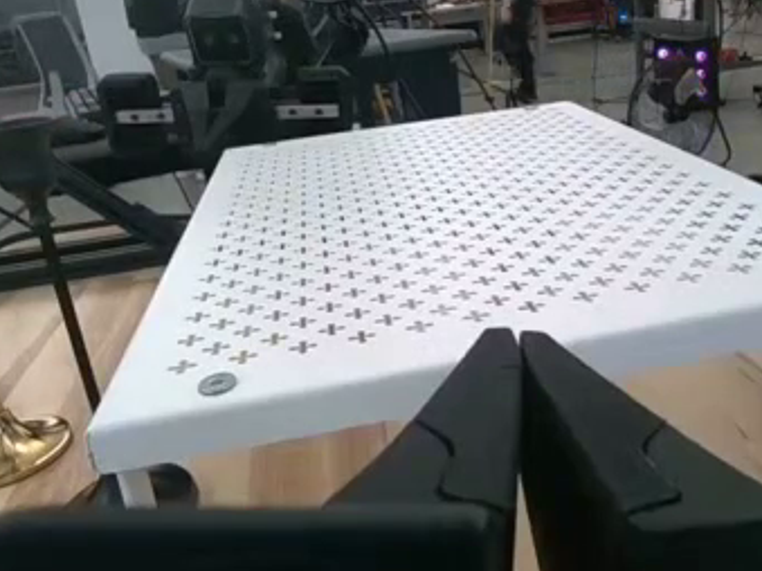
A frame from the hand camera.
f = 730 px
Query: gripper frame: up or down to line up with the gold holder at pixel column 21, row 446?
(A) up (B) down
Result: B
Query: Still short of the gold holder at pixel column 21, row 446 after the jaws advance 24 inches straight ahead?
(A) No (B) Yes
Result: A
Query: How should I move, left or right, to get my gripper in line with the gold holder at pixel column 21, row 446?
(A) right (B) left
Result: B
